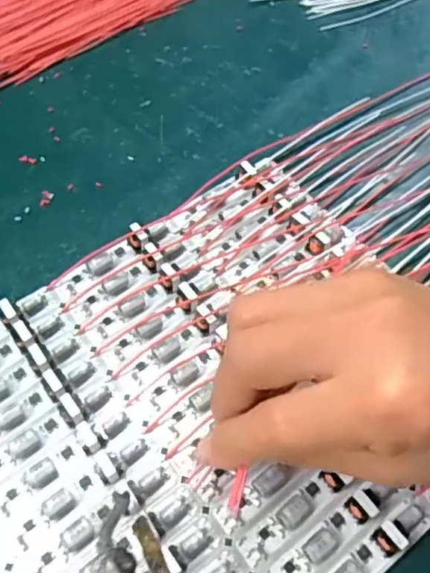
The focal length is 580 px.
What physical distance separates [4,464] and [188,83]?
0.856ft

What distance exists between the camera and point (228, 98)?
0.38 meters

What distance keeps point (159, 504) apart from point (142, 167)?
0.622 feet

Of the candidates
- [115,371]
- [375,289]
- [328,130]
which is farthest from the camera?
[328,130]

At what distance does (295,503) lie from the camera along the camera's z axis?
0.24 metres

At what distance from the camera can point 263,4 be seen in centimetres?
42.6

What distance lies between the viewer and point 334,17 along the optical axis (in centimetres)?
42.1

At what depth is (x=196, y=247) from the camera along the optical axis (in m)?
0.31

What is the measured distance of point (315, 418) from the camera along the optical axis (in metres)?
0.19

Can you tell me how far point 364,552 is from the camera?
244mm

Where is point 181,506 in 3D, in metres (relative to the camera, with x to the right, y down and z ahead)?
(-0.014, 0.090, 0.245)

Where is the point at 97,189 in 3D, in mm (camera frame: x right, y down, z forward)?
(-68, -56, 333)

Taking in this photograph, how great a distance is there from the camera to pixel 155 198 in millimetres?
333

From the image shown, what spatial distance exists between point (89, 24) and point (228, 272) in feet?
0.73

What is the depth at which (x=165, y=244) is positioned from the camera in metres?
0.32

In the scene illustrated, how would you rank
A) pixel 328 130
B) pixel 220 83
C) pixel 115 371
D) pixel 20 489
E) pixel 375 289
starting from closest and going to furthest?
pixel 375 289
pixel 20 489
pixel 115 371
pixel 328 130
pixel 220 83

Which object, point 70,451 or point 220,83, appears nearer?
point 70,451

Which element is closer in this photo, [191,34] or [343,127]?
[343,127]

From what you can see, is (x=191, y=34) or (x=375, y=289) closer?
(x=375, y=289)

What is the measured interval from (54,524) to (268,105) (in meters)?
0.27

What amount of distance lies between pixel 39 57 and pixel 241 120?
14.4 cm

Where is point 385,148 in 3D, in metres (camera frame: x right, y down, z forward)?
(0.103, -0.083, 0.351)

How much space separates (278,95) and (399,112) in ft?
0.25
